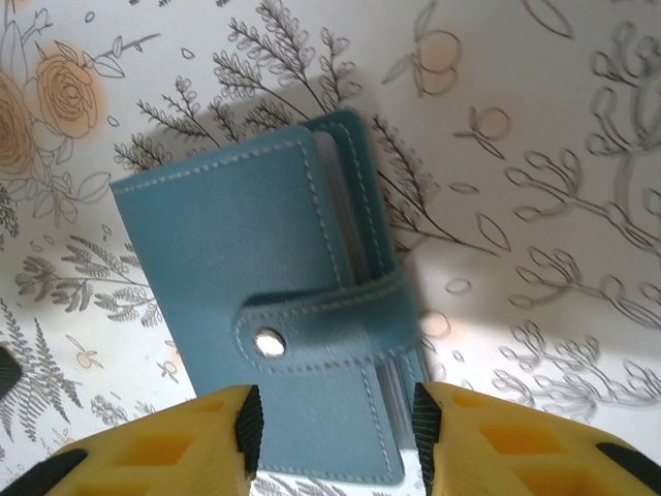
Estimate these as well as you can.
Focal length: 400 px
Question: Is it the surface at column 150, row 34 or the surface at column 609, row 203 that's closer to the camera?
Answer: surface at column 609, row 203

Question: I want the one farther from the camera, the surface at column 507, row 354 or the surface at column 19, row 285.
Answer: surface at column 19, row 285

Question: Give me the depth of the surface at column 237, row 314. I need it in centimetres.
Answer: 11

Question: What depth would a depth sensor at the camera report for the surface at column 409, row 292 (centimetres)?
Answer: 10

